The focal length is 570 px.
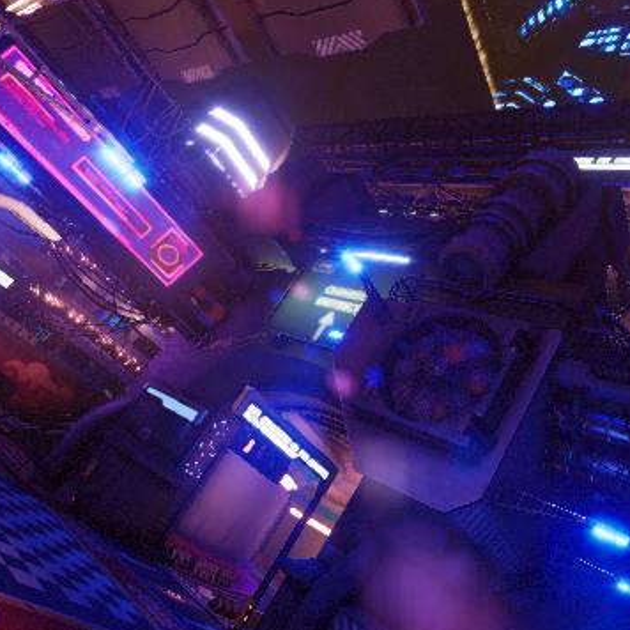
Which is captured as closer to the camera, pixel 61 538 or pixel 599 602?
pixel 61 538

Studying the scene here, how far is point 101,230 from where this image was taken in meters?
27.2

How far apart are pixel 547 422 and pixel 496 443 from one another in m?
2.45

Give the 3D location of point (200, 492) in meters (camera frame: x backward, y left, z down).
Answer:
(-34.44, 7.00, 10.99)

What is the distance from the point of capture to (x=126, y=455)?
2958cm

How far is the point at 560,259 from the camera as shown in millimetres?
25942

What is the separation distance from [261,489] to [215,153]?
34.8 m

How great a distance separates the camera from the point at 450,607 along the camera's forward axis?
16880 millimetres

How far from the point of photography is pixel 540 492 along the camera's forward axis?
1731 centimetres

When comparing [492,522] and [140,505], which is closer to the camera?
[492,522]

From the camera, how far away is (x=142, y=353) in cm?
5586

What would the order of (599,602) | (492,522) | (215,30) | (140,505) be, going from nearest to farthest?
1. (215,30)
2. (492,522)
3. (599,602)
4. (140,505)

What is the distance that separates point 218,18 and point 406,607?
644 inches

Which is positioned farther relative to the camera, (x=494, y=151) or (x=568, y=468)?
(x=494, y=151)

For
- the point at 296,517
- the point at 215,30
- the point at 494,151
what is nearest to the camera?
the point at 215,30

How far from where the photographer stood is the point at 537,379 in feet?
51.4

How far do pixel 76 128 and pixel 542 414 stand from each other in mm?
21984

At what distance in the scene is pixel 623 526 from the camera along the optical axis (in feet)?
82.6

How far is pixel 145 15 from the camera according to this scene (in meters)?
14.1

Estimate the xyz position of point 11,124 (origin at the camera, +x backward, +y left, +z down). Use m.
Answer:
(-23.70, 12.53, -7.78)

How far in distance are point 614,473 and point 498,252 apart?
33.6 feet

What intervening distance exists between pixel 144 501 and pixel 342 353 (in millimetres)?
17042

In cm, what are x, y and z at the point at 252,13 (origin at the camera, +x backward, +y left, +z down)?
(-1199, 131, -624)
